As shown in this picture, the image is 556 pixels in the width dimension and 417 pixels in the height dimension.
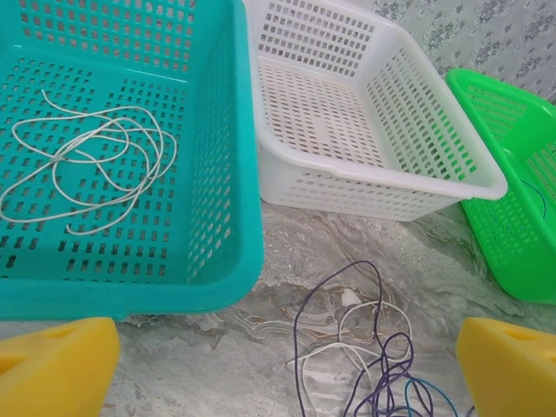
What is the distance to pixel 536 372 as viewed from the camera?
0.218ft

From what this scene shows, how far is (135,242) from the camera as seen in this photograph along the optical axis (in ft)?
0.881

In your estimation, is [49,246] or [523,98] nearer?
[49,246]

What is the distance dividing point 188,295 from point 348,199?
0.215m

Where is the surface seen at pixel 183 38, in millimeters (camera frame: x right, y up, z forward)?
(-109, 189, 376)

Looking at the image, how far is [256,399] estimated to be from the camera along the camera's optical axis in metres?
0.240

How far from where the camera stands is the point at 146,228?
10.98 inches

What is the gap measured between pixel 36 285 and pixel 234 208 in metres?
0.101

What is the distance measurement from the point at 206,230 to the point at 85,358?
0.523ft

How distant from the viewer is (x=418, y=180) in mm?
282

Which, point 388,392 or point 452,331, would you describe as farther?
point 452,331

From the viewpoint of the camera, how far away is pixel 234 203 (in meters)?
0.202

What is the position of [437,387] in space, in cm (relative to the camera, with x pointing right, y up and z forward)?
(13.5, -15.6, 29.3)

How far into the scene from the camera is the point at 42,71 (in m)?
0.345

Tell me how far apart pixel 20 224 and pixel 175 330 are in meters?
0.139

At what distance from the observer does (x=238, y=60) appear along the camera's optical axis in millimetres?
283

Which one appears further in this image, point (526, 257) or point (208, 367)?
point (526, 257)

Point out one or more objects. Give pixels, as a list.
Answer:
- white wire (87, 164)
- cables (365, 356)
